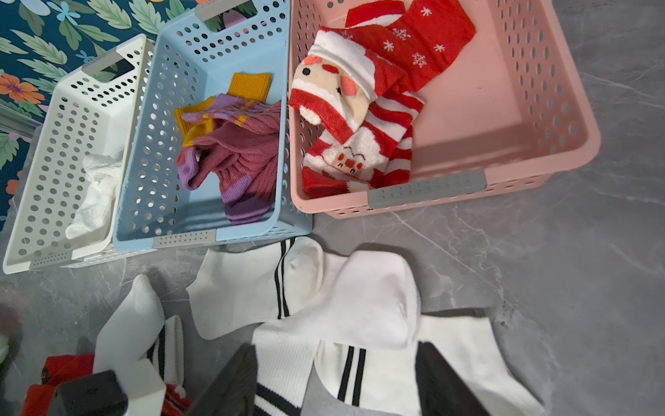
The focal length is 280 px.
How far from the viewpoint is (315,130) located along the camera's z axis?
281 millimetres

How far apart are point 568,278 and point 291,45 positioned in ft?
1.020

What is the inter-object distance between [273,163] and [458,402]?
30.1 centimetres

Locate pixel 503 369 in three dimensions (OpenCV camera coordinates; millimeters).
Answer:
(131, 115, 220)

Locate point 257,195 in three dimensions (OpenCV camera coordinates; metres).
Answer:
(-0.088, -0.015, 0.330)

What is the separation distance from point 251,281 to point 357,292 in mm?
125

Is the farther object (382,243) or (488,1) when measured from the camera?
(488,1)

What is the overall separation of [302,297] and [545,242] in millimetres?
222

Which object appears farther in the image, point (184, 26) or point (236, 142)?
point (184, 26)

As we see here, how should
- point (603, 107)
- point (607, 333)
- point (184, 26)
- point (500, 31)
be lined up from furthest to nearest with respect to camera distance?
point (184, 26) > point (500, 31) > point (603, 107) > point (607, 333)

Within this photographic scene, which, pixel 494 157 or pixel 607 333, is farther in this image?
pixel 494 157

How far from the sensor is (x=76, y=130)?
45.4cm

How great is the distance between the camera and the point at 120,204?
1.011 feet

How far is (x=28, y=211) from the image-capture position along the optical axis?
386 millimetres

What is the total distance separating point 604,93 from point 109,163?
59.3cm

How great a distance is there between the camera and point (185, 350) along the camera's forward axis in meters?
0.331

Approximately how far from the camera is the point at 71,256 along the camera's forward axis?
0.316 metres

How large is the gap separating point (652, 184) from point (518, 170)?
138 mm

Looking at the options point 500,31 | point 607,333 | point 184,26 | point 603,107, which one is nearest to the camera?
point 607,333

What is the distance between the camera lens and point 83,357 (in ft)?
1.157

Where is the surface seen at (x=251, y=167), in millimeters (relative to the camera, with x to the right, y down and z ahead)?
(-95, -45, 329)

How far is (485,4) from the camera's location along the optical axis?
305 millimetres

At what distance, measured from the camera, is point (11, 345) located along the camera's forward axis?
445mm
